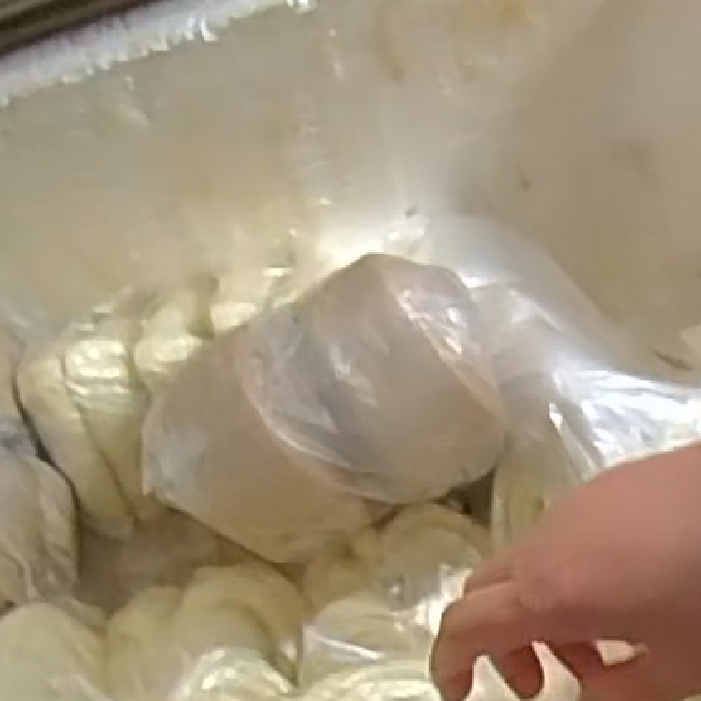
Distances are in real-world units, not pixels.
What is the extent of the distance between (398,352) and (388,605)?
0.126m

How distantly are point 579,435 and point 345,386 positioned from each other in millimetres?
116

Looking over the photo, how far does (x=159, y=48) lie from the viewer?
1.666 ft

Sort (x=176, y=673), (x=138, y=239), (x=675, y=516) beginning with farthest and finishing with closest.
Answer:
(x=138, y=239), (x=176, y=673), (x=675, y=516)

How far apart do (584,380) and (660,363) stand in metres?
0.100

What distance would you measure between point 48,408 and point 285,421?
0.526 ft

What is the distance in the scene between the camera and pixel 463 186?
2.461 feet

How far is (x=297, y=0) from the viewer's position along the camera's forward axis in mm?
508

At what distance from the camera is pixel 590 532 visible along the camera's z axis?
0.370 m

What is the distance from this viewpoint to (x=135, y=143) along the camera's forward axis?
1.875 feet

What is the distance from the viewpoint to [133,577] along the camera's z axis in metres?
0.735

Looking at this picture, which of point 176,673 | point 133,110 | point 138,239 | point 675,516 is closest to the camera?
point 675,516

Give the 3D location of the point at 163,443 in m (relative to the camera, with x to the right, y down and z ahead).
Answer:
(-0.092, 0.046, 0.590)

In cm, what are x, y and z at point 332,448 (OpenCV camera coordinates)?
(-0.8, 4.7, 56.7)

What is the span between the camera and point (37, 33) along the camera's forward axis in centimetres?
51.4

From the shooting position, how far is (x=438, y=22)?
0.558 metres

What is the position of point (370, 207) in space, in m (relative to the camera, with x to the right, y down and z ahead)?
(0.013, -0.091, 0.746)

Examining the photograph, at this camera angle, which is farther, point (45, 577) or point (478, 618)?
point (45, 577)

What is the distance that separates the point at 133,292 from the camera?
2.302ft

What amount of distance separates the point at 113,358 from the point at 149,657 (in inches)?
6.35

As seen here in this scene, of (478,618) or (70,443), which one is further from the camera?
(70,443)

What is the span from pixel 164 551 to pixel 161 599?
0.272ft

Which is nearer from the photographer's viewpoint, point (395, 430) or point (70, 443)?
point (395, 430)
